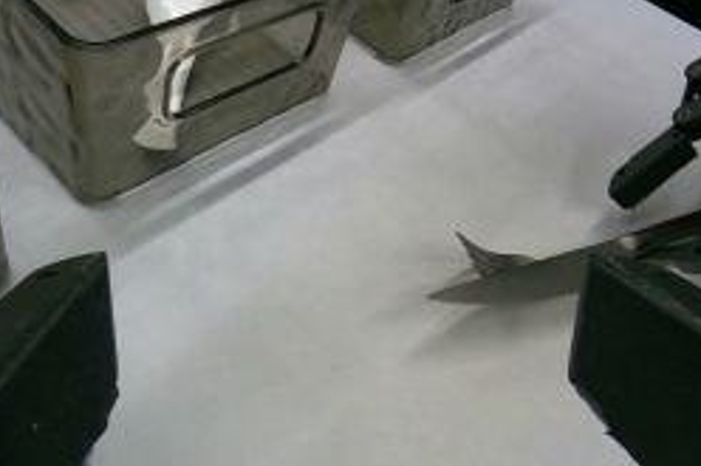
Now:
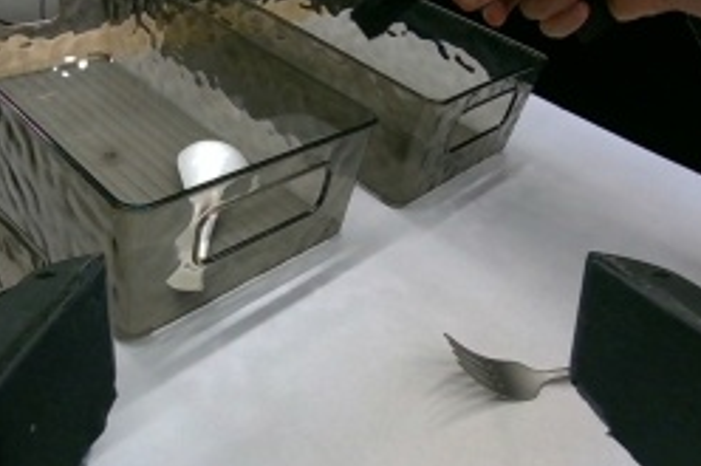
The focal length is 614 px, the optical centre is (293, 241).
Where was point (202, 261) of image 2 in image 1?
[174, 115]
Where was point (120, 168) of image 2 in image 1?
[78, 7]
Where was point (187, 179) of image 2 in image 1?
[157, 20]
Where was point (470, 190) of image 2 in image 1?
[473, 49]
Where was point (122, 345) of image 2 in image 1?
[86, 210]
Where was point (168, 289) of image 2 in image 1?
[136, 147]
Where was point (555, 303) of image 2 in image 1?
[557, 174]
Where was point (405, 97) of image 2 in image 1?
out of view
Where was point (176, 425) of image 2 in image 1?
[147, 295]
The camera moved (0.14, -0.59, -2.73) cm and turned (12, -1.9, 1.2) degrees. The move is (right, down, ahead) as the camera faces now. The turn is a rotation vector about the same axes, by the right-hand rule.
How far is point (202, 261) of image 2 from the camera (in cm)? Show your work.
In image 1: (174, 115)
Lens distortion: small
Without the rotation = (174, 115) rotated by (-12, 1.9, -1.2) degrees = (196, 248)
Disparity in y = 248 - 261 = -13 px
Pixels from centre = 248 - 241 = 7 px
Depth = (focal length * move down - pixels from centre * move ahead) / disparity = (614 * (-0.59) - 7 * (-2.73)) / (-13) = (-362.26 - (-19.11)) / (-13) = -343.15 / (-13) = 26.4 cm
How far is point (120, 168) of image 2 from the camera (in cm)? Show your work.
In image 1: (78, 7)
Lens distortion: small
Without the rotation = (78, 7) rotated by (-12, 1.9, -1.2) degrees = (108, 151)
Disparity in y = 151 - 168 = -17 px
Pixels from centre = 151 - 241 = -90 px
Depth = (focal length * move down - pixels from centre * move ahead) / disparity = (614 * (-0.59) - (-90) * (-2.73)) / (-17) = (-362.26 - 245.7) / (-17) = -607.96 / (-17) = 35.8 cm
